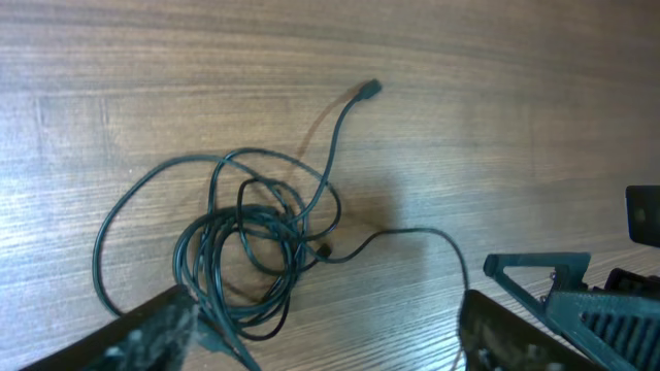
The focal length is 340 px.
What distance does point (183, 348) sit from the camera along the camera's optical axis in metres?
0.091

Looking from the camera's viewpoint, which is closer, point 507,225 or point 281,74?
point 281,74

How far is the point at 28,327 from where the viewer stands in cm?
21.0

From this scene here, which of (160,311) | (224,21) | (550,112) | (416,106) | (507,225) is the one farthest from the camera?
(550,112)

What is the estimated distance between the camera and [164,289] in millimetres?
242

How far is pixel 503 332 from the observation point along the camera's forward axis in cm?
7.3

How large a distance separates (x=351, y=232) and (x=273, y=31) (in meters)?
0.187

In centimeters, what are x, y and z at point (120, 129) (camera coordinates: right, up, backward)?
(-14.8, 4.0, -23.4)

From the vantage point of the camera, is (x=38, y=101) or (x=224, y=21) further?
(x=224, y=21)

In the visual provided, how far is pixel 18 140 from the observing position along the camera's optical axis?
0.692 ft

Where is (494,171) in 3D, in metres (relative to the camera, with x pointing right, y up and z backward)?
(0.187, 0.017, -0.381)

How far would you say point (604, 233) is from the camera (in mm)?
466

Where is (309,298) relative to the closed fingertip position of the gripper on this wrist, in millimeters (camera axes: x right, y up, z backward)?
(-17, -62, -191)

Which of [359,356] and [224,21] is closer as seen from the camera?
[224,21]

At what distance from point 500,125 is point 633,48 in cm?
33.0

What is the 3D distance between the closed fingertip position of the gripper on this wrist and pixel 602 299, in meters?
0.151

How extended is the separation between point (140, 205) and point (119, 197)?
15 millimetres

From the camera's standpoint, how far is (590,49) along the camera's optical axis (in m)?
0.467

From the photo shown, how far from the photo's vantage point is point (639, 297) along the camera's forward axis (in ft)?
0.529

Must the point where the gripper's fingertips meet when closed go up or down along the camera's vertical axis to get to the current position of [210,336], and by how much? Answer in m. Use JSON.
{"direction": "down", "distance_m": 0.080}

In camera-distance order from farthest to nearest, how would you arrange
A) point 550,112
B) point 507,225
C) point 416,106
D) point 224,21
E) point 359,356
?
point 550,112
point 507,225
point 416,106
point 359,356
point 224,21

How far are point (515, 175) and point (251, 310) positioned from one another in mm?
331

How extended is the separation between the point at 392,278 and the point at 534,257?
12.2cm

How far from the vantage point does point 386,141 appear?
1.060 feet

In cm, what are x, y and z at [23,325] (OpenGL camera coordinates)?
(-19.4, -8.7, -20.9)

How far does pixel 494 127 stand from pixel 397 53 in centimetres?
14.7

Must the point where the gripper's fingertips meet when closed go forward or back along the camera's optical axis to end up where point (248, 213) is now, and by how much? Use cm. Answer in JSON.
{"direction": "forward", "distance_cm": 16.9}
